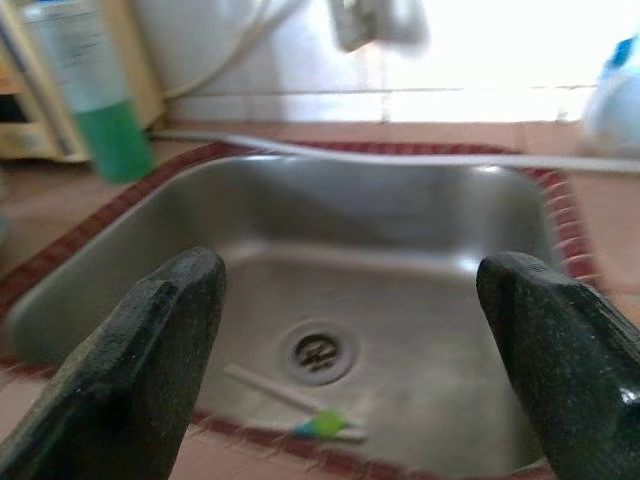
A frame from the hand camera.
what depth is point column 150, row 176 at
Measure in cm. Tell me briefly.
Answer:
The range from the camera to point column 150, row 176 is 44.4 centimeters.
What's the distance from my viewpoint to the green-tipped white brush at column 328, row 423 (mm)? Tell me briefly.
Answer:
From the lens, the green-tipped white brush at column 328, row 423 is about 354 millimeters away.
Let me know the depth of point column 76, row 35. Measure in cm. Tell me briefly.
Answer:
Along the camera's viewing axis, point column 76, row 35 is 35.5 centimeters out.
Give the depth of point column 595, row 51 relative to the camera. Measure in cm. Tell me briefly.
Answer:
The camera is separated from point column 595, row 51 by 38.5 centimeters.
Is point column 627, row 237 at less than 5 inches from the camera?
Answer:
No
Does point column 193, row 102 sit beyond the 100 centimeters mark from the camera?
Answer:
No
